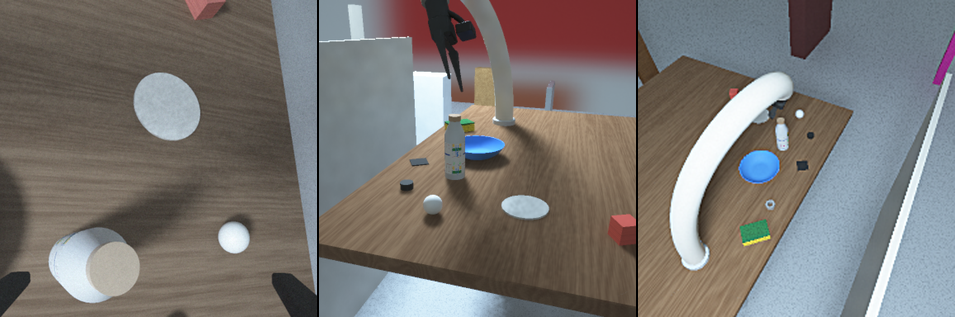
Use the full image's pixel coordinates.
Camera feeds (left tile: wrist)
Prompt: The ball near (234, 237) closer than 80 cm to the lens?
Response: yes

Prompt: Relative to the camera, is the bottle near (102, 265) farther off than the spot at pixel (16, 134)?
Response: no

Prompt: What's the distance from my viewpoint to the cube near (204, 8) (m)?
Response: roughly 0.454 m

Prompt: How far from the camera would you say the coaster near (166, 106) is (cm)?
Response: roughly 40.7 cm

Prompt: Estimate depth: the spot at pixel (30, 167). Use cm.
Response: roughly 32.0 cm

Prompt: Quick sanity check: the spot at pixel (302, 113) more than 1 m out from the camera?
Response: yes

